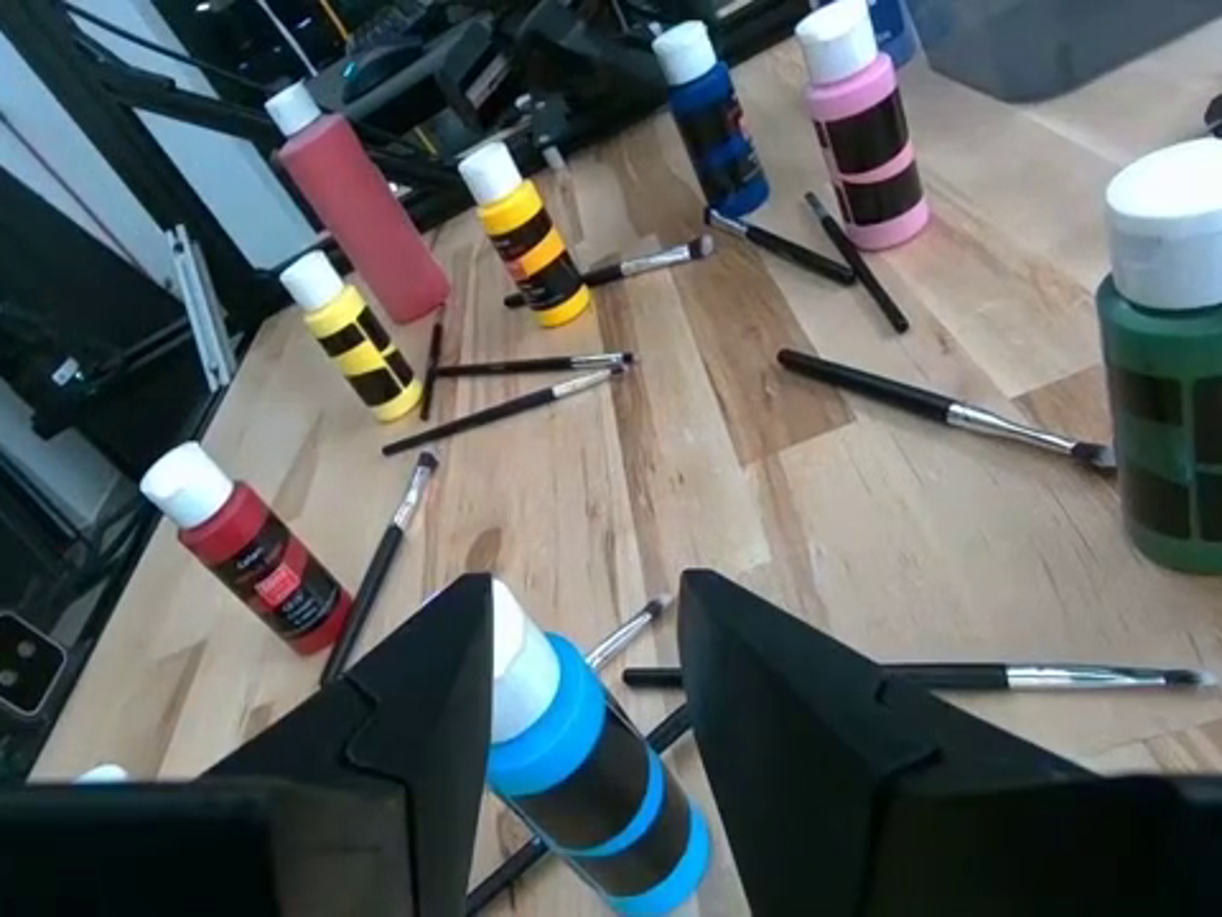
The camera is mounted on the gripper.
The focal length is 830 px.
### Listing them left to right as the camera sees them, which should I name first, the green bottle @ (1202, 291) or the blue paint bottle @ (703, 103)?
the blue paint bottle

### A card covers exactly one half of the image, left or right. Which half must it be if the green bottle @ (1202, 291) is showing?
left

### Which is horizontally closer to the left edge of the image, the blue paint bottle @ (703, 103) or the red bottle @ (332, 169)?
the red bottle

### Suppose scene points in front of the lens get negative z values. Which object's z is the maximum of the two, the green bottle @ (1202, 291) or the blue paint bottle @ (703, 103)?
the green bottle

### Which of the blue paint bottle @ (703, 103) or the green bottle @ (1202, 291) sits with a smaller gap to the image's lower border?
the green bottle

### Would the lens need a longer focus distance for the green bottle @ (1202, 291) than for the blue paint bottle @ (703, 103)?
no

